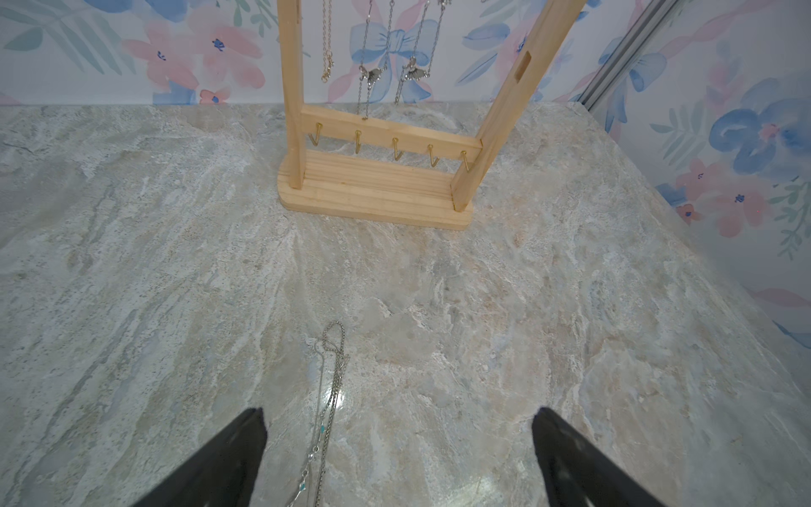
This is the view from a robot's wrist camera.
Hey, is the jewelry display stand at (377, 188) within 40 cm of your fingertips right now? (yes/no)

yes

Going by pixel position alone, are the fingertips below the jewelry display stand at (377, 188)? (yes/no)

yes

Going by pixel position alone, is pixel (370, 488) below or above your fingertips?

below

